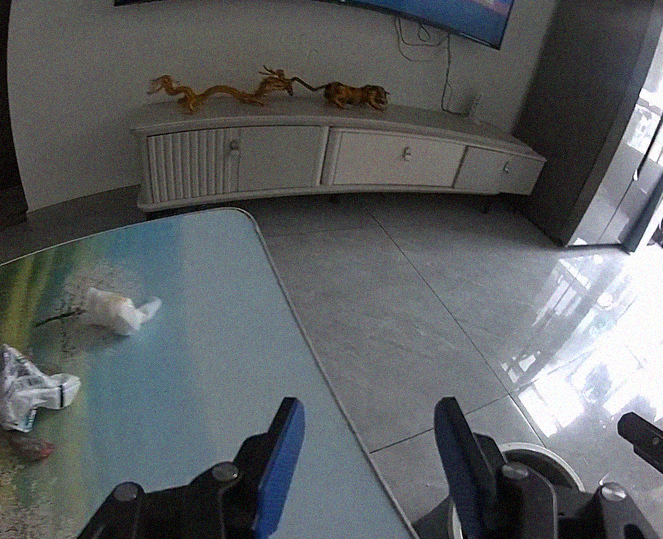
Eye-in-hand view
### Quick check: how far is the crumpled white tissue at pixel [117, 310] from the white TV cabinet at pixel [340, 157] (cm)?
About 106 cm, straight-line.

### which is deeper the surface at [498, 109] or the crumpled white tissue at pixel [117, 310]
The surface at [498, 109], it's more distant.

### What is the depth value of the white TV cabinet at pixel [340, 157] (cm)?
119 cm from the camera.

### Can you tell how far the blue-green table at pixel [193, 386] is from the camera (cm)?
It's about 23 cm away.

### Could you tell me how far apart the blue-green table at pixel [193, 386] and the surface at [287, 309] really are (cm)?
Estimated: 11 cm.

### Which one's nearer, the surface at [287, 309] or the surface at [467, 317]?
The surface at [287, 309], it seems.

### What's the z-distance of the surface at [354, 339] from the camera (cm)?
Maybe 89 cm.

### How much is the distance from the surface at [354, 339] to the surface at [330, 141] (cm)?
They're about 67 cm apart.

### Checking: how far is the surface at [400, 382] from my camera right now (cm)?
It's about 80 cm away.

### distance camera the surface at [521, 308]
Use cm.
The camera is 109 cm from the surface at [521, 308].

